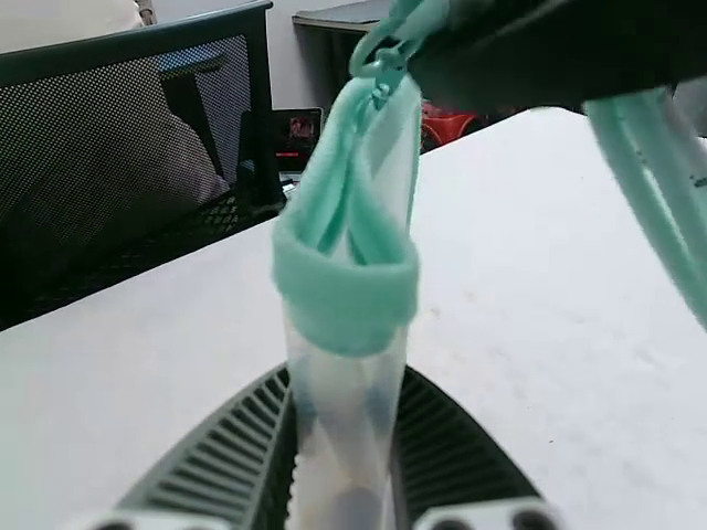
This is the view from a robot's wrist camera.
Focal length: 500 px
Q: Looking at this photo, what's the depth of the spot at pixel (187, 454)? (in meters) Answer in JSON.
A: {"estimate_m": 0.090}
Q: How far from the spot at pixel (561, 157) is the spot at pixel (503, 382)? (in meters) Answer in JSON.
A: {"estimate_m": 0.354}
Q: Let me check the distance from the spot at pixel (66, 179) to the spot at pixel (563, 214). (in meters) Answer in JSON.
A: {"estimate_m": 0.592}
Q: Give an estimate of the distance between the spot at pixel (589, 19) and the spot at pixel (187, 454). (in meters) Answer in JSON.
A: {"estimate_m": 0.097}
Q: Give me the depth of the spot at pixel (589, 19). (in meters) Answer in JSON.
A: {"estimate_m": 0.074}
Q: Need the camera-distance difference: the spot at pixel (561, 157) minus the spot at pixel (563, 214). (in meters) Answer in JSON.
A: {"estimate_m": 0.102}
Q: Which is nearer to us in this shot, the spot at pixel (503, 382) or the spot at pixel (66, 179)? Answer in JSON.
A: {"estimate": "spot at pixel (503, 382)"}
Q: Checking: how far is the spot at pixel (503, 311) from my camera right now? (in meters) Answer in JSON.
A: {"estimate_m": 0.372}
